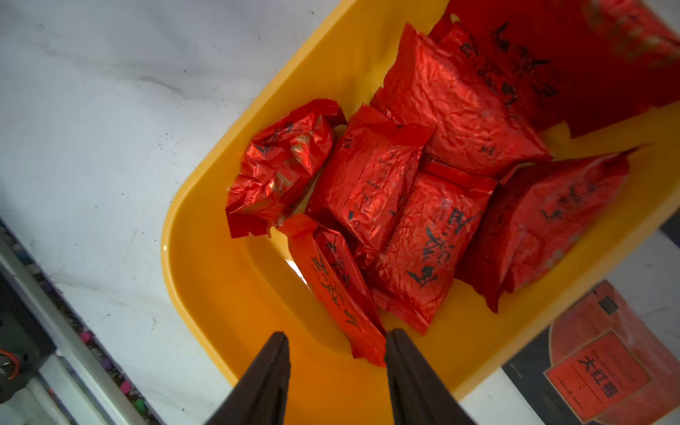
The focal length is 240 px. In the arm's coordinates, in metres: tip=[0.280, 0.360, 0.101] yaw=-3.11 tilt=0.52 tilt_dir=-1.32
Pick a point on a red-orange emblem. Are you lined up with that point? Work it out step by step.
Red-orange emblem: at (602, 367)
Where the gripper would land: (345, 307)
Gap right in the image ≈ 0.165 m
Gap up in the image ≈ -0.043 m
Image right, in the arm's axes = (cos(yaw), sin(yaw)) = (cos(-3.11), sin(-3.11)) = (-1.000, -0.032)
Image up, in the arm's axes = (-sin(yaw), cos(yaw)) = (0.032, -1.000)
Move = gap right · image right + gap up · image up = 0.165 · (-1.000, -0.032) + (-0.043) · (0.032, -1.000) = (-0.166, 0.038) m
Target = tip + move = (0.280, 0.360) + (-0.166, 0.038) = (0.114, 0.398) m
Distance to move = √((-0.166)² + 0.038²) = 0.170 m
Lined up (within 0.02 m)? 0.170 ≥ 0.02, so no
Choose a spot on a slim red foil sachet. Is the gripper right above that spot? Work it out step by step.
Slim red foil sachet: at (339, 291)
Where the gripper would land: (345, 307)
Gap right in the image ≈ -0.003 m
Gap up in the image ≈ 0.007 m
Image right, in the arm's axes = (cos(yaw), sin(yaw)) = (cos(-3.11), sin(-3.11)) = (-1.000, -0.032)
Image up, in the arm's axes = (-sin(yaw), cos(yaw)) = (0.032, -1.000)
Move = gap right · image right + gap up · image up = -0.003 · (-1.000, -0.032) + 0.007 · (0.032, -1.000) = (0.003, -0.007) m
Target = tip + move = (0.280, 0.360) + (0.003, -0.007) = (0.283, 0.353) m
Distance to move = √(0.003² + (-0.007)²) = 0.008 m
Lined up (within 0.02 m)? 0.008 < 0.02, so yes
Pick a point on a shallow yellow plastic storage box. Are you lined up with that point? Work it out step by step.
Shallow yellow plastic storage box: at (192, 221)
Where the gripper would land: (345, 307)
Gap right in the image ≈ -0.086 m
Gap up in the image ≈ 0.044 m
Image right, in the arm's axes = (cos(yaw), sin(yaw)) = (cos(-3.11), sin(-3.11)) = (-1.000, -0.032)
Image up, in the arm's axes = (-sin(yaw), cos(yaw)) = (0.032, -1.000)
Move = gap right · image right + gap up · image up = -0.086 · (-1.000, -0.032) + 0.044 · (0.032, -1.000) = (0.087, -0.041) m
Target = tip + move = (0.280, 0.360) + (0.087, -0.041) = (0.367, 0.319) m
Distance to move = √(0.087² + (-0.041)²) = 0.096 m
Lined up (within 0.02 m)? 0.096 ≥ 0.02, so no
